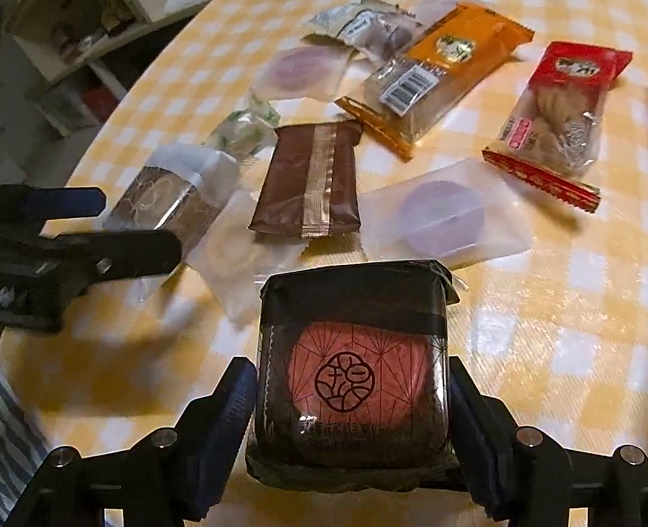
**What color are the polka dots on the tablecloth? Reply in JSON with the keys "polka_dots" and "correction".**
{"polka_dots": false, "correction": "The tablecloth has no polka dots; it has a yellow and white check pattern."}

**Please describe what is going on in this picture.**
A black gripper is holding a dark wrapped package over a table covered with a checked cloth. Several other wrapped snacks lie spread out behind it, and another black gripper reaches in from the left. Some shelving is visible in the top left corner.

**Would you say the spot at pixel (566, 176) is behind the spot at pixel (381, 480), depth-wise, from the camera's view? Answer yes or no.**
yes

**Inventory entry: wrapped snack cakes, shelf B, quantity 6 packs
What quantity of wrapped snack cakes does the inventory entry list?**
6 packs

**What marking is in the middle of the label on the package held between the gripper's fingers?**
It has a round black emblem made of curved and straight lines.

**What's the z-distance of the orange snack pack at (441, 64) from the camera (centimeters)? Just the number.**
16.5

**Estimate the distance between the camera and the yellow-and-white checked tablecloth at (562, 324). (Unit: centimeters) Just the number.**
12.4

